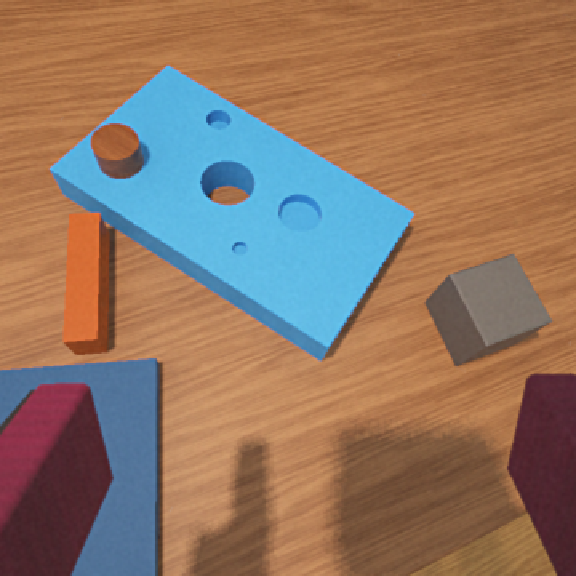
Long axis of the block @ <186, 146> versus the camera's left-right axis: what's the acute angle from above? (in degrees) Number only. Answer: 33
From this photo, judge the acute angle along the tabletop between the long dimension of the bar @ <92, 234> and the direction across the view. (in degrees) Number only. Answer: 83
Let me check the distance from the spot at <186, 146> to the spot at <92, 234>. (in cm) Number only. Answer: 7
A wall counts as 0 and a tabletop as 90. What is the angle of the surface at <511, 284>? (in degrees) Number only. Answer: 90
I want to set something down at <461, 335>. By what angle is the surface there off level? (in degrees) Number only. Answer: 90
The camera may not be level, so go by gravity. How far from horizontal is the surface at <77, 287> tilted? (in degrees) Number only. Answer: 0
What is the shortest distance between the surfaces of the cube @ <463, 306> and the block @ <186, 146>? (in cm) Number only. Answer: 3
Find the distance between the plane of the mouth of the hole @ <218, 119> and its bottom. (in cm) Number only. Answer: 1
